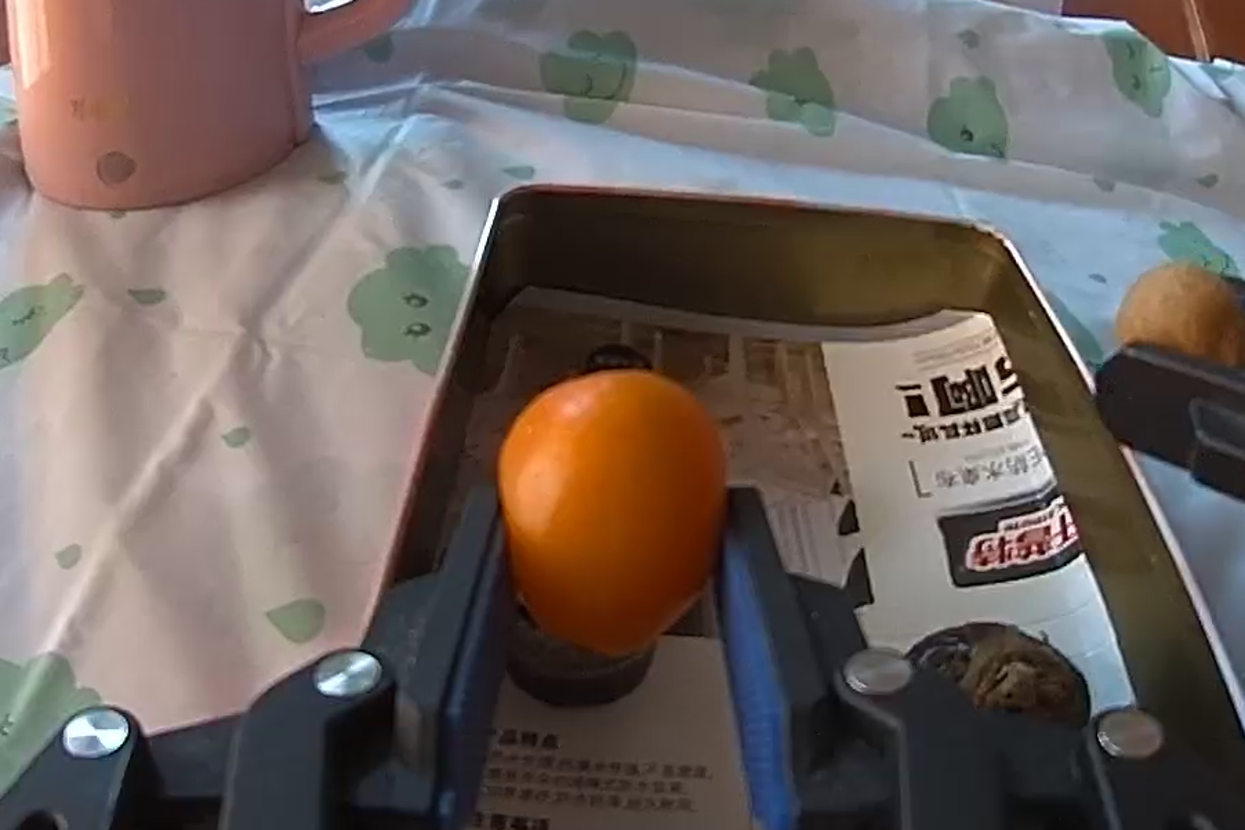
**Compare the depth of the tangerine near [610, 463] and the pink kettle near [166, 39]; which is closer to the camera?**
the tangerine

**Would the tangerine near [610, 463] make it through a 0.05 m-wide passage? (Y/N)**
Y

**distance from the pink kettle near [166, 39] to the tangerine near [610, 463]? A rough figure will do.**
roughly 28 cm

